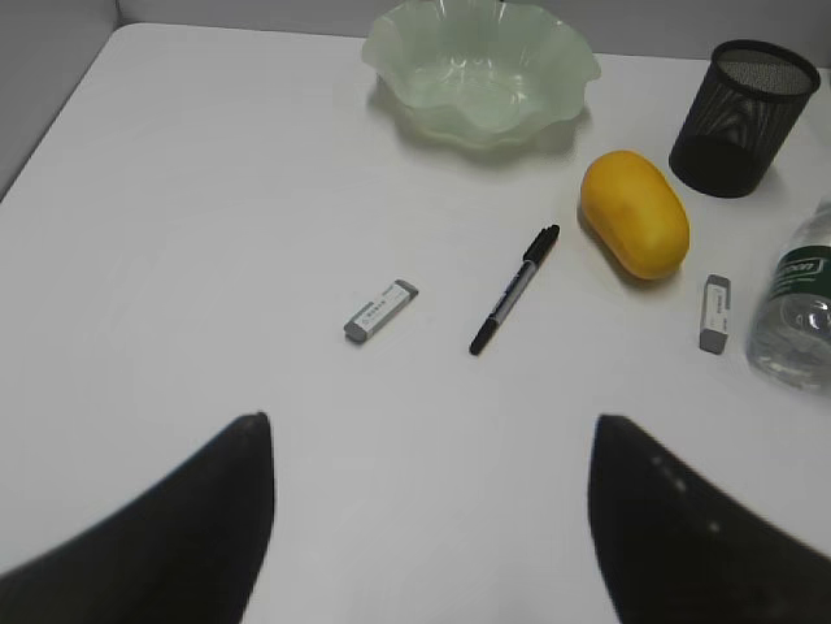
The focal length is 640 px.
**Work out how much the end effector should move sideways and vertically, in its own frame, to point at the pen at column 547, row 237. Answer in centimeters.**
Right: 9.5 centimeters and down: 6.5 centimeters.

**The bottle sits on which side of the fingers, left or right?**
Right.

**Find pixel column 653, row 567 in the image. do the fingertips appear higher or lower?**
Higher.

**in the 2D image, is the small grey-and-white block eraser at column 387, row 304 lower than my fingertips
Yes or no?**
No.

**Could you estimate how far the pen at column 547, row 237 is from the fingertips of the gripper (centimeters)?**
38.3 centimeters.

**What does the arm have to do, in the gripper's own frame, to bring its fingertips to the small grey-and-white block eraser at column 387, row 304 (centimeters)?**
Left: 2.4 centimeters, down: 9.3 centimeters and forward: 29.8 centimeters.

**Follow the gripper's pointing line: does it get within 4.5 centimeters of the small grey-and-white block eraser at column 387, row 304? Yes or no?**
No.

